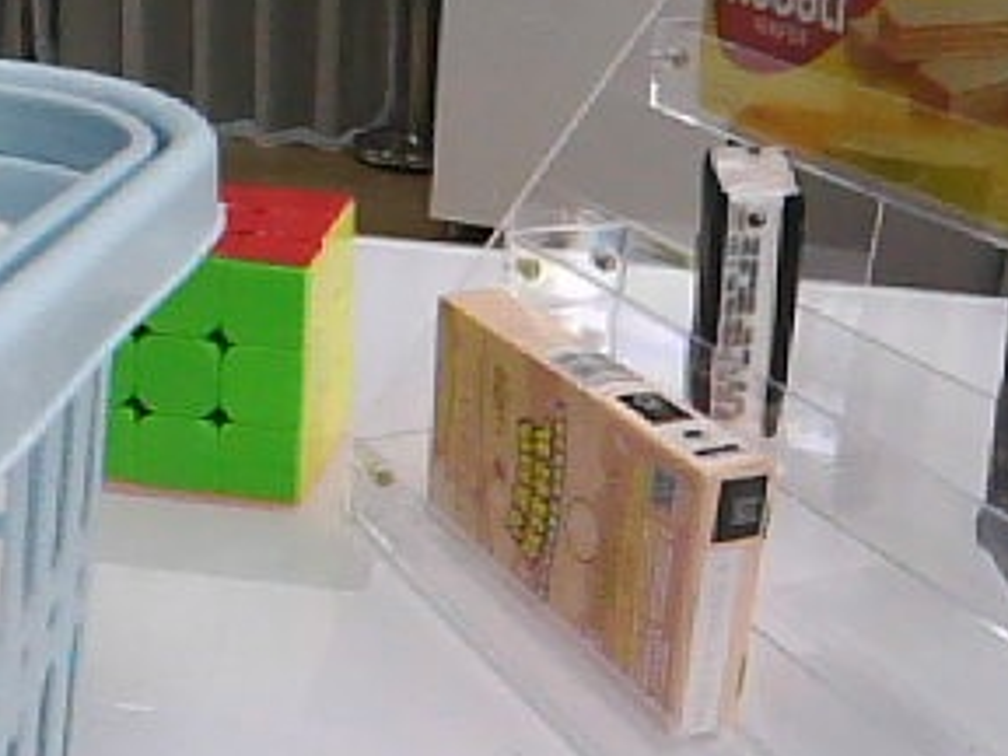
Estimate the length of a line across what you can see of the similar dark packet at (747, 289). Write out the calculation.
Actual size ≈ 2.9 cm
Edge pixels: (695, 285), (796, 294)
Size in pixels = sqrt((796 - 695)^2 + (294 - 285)^2) = 101 px
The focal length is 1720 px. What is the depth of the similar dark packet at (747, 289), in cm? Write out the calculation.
Depth = focal length * actual size / size in pixels = 1720 * 2.9 / 101 = 49.4 cm
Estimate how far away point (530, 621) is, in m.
0.542
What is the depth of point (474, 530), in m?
0.572
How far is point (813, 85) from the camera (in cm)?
53.0
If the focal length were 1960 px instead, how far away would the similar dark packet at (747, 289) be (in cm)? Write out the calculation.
Depth = focal length * actual size / size in pixels = 1960 * 2.9 / 101 = 56.3 cm
